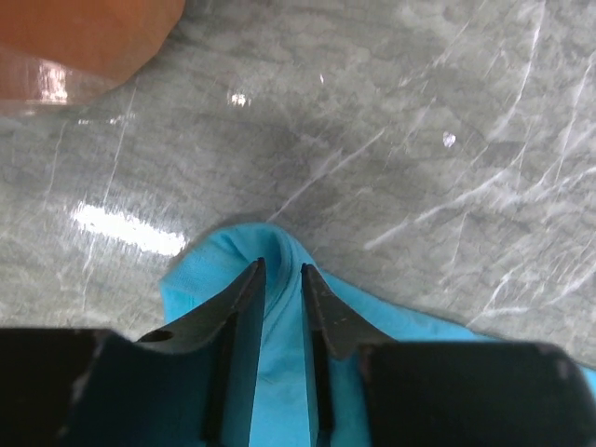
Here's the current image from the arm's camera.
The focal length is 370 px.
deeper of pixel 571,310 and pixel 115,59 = pixel 571,310
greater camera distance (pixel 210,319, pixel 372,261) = pixel 372,261
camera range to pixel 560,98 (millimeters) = 180
